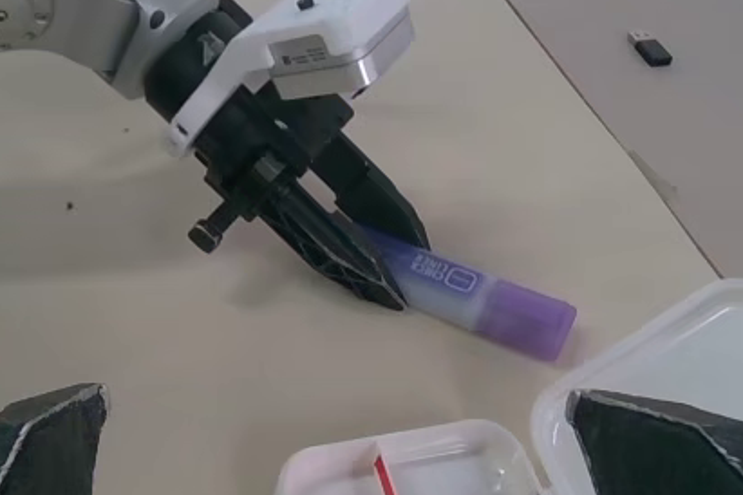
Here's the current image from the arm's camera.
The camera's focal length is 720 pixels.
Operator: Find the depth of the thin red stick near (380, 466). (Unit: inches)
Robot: 10.1 inches
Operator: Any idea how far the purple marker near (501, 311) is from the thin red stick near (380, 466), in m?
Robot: 0.088 metres
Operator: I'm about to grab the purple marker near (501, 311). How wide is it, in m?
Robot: 0.024 metres
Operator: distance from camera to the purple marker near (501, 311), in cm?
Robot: 29.5 centimetres
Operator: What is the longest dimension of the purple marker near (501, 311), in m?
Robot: 0.076 metres
